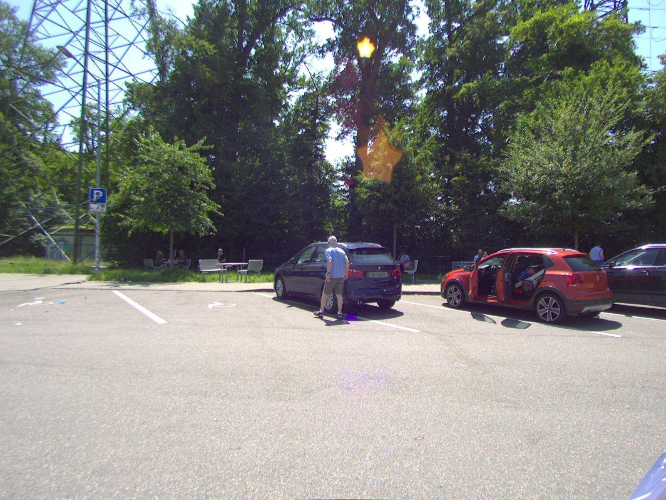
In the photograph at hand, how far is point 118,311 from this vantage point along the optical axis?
30.5ft

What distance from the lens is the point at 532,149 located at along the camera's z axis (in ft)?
58.7

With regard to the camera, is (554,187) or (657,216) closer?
(554,187)

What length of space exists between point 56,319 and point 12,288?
7.69 metres

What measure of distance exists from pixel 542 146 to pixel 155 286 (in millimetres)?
16179

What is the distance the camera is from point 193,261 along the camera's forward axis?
2905 centimetres

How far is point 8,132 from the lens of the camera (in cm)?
4582

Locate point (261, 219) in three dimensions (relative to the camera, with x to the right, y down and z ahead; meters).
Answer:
(-4.46, -1.85, 26.16)

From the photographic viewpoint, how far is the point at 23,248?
4735cm

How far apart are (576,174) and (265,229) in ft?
65.0

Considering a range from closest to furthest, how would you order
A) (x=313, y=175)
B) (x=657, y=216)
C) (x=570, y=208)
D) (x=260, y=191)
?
1. (x=570, y=208)
2. (x=657, y=216)
3. (x=313, y=175)
4. (x=260, y=191)

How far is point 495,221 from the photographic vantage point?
24.0 m

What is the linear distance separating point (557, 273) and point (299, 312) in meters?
5.44

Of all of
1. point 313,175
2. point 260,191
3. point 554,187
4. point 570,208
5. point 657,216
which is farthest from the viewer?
point 260,191

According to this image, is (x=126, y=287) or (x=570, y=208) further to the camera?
(x=570, y=208)

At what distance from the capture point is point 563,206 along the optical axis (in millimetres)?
17864

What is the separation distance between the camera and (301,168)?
26.3 metres

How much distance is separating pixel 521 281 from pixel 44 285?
1559 cm

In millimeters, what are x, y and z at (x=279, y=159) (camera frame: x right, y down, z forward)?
(-3674, -5987, 28557)

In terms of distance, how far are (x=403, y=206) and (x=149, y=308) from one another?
11.3m

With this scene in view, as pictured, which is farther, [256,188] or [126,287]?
[256,188]

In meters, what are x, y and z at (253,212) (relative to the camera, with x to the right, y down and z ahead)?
(-5.14, -2.33, 26.95)

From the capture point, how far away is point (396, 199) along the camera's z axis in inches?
720
